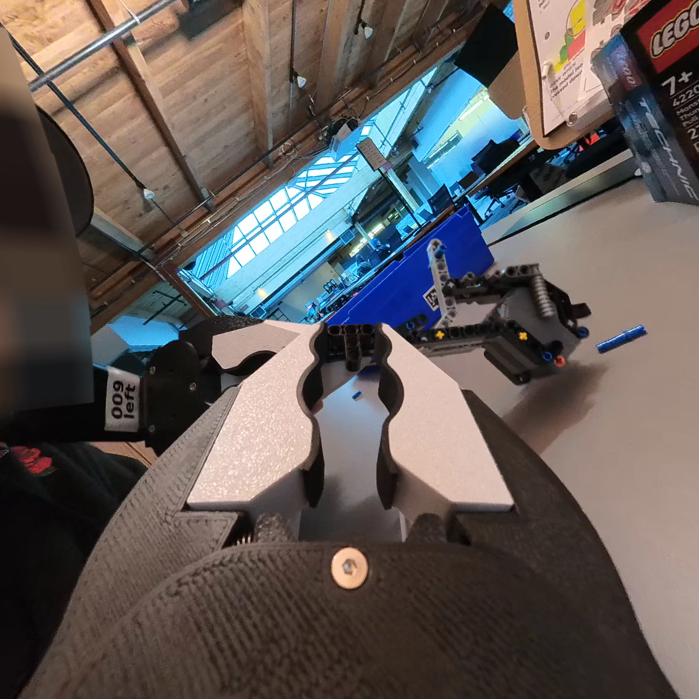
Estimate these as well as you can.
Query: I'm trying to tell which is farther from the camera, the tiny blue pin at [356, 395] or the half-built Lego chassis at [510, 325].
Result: the tiny blue pin
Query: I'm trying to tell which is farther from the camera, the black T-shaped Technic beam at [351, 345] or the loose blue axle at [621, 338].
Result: the loose blue axle
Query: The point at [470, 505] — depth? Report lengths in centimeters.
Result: about 6.2 cm
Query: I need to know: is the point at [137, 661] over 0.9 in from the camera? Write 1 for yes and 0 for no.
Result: 1
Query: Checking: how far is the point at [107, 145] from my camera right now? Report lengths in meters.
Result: about 3.003 m
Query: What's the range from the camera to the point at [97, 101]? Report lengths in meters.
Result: about 2.711 m
